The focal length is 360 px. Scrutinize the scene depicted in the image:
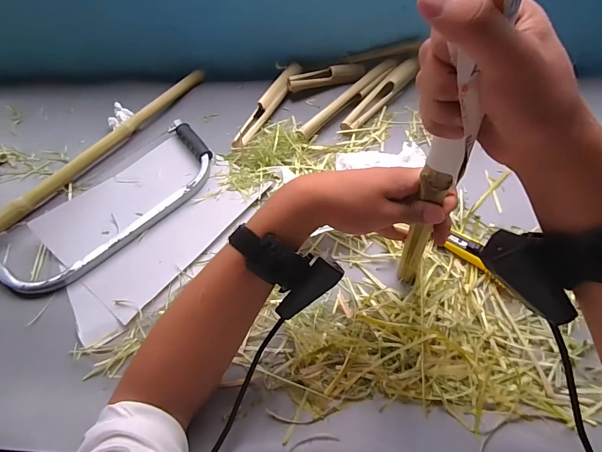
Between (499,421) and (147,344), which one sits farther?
(499,421)

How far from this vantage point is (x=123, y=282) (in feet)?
1.52

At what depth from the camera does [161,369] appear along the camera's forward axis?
1.040 ft

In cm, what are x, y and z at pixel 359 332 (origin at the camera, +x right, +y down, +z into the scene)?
(6.4, 11.6, 40.5)

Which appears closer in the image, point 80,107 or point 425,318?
point 425,318

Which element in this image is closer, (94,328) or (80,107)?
(94,328)

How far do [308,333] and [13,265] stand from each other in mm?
405

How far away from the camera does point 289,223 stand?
12.03 inches

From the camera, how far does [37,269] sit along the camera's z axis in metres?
0.47

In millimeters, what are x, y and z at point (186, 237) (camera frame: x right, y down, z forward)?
(-160, 15, 497)

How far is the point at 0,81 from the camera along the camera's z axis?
2.521ft

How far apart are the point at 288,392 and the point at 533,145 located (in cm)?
31.7

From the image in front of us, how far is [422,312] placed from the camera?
0.41m

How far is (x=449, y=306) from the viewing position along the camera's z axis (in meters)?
0.42

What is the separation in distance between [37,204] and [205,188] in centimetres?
25.3

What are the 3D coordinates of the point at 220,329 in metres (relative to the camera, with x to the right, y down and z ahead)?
(-0.073, 0.092, 0.330)

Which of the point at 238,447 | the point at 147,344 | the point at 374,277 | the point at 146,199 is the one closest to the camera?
the point at 147,344

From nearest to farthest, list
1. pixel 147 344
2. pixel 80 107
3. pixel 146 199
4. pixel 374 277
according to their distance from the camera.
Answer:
pixel 147 344, pixel 374 277, pixel 146 199, pixel 80 107

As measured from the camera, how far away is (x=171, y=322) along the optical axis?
0.32 m

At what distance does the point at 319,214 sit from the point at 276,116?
1.293 feet

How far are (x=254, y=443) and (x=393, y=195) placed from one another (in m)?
0.27

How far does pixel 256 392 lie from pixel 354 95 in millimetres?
497

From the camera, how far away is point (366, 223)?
1.028 feet
